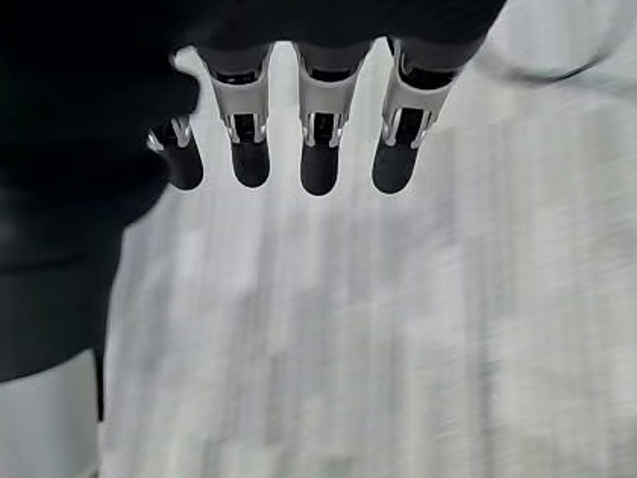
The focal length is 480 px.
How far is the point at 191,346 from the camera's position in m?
0.786

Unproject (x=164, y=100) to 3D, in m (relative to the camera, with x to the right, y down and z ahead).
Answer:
(-0.024, -0.021, 0.074)

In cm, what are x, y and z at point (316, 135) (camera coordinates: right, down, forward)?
(-0.1, -3.8, 18.7)

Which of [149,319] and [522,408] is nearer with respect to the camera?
[522,408]

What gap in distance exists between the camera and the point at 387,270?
70.7cm

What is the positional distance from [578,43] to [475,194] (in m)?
0.248

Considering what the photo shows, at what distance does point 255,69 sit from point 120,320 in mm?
823

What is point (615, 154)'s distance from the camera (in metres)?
0.659

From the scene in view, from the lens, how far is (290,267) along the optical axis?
0.768 m

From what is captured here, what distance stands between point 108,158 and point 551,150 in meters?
0.718

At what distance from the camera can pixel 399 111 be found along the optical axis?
0.512ft

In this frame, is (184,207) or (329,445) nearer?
(329,445)

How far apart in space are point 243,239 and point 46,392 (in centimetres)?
76.7

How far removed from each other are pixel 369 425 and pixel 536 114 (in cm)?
48.6

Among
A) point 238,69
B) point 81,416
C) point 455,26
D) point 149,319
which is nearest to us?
point 81,416

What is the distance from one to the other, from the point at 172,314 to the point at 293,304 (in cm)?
23.6

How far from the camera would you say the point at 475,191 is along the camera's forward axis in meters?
0.703

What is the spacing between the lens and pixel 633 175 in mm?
643

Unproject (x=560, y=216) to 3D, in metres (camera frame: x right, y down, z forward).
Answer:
(0.311, -0.027, 0.655)

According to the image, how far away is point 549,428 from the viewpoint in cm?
57.6

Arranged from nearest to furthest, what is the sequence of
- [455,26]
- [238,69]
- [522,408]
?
[455,26] < [238,69] < [522,408]

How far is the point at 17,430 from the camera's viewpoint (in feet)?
0.197
